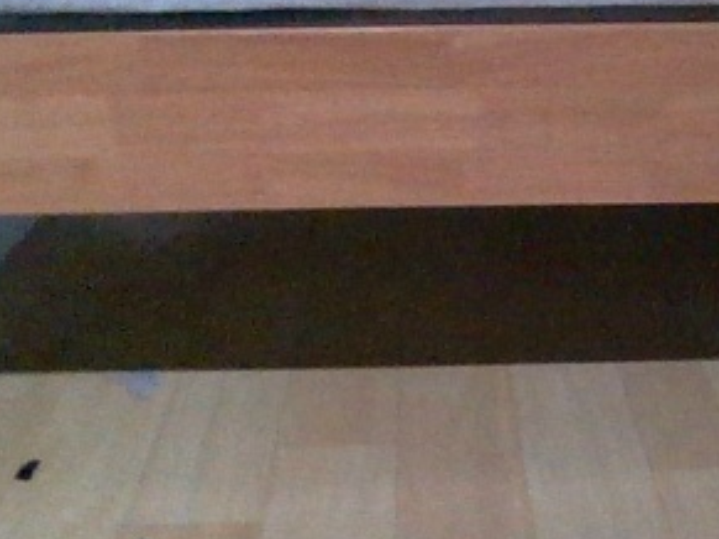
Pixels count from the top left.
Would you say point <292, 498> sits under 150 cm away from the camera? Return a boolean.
True

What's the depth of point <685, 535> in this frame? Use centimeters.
I'd say 85.6 cm.

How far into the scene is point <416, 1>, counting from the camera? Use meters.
The camera is 0.884 m from point <416, 1>.

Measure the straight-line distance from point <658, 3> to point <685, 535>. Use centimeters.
Around 47.9 cm, point to point.

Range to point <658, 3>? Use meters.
Roughly 0.866 m.

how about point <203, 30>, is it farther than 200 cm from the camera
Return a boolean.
False

